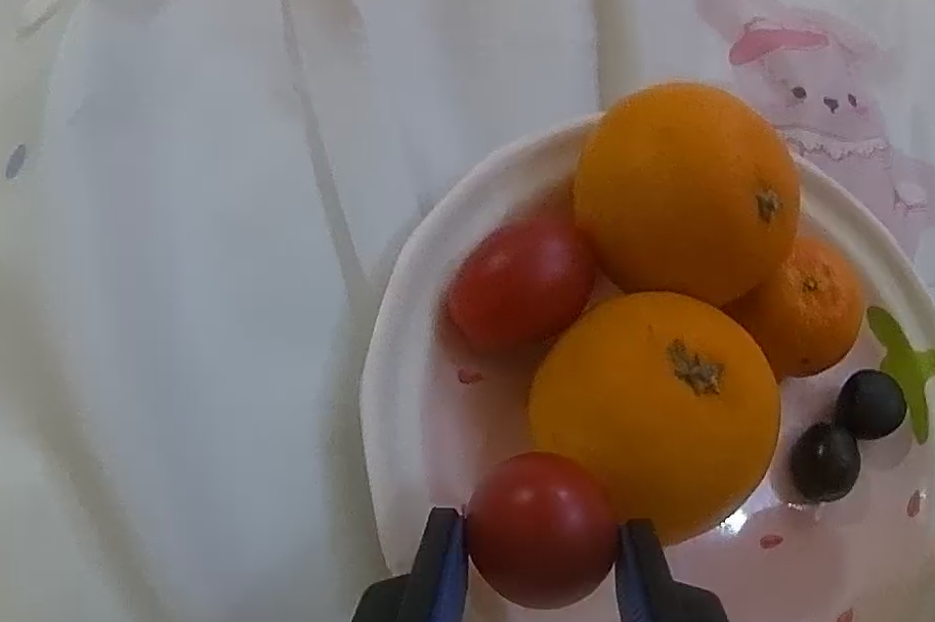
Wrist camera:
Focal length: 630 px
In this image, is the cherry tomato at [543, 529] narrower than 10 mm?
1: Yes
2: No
2
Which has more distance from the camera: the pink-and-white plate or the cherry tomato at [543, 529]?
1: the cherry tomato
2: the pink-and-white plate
2
